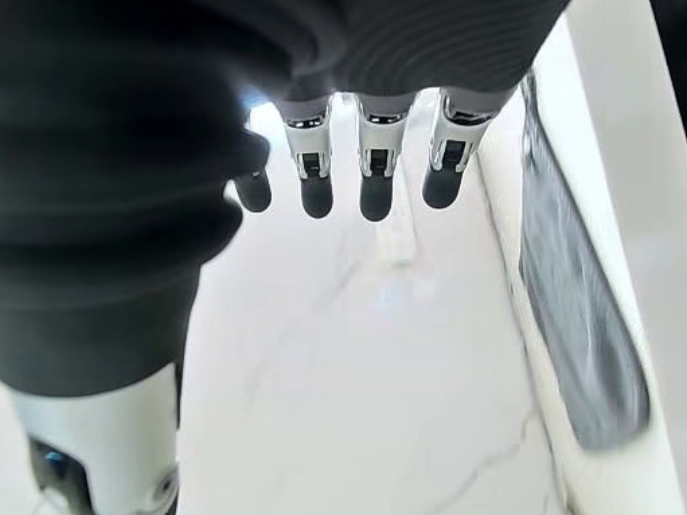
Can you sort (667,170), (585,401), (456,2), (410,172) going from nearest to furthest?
(456,2), (667,170), (585,401), (410,172)

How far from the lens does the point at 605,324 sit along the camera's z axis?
306 millimetres

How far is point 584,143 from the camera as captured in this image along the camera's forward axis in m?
0.300

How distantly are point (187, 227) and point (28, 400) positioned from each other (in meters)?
0.033

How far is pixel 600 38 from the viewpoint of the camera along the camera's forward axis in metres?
0.267

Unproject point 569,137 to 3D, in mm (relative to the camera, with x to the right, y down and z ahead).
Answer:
(169, -89, 326)

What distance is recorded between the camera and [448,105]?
131 millimetres

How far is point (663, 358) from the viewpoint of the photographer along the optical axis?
0.908 ft

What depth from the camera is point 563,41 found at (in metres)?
0.287

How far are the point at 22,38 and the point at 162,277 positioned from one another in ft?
0.102

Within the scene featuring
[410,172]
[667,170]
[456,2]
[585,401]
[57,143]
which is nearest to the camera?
[57,143]

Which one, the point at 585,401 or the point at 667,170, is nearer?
the point at 667,170

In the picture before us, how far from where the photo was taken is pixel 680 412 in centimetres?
27.7

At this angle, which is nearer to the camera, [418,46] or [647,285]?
[418,46]

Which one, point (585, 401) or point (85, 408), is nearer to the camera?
point (85, 408)

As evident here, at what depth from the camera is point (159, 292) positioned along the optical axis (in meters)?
0.060

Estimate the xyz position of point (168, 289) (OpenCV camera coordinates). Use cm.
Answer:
(-2.6, 0.5, 6.1)

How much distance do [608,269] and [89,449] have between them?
0.325m

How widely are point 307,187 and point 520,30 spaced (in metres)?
0.101

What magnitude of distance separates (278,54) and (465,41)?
0.119 feet

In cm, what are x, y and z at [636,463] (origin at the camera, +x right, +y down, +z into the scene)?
(20.8, 14.7, 31.0)

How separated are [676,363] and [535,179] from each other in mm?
235

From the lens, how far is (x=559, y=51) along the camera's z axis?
30.2cm
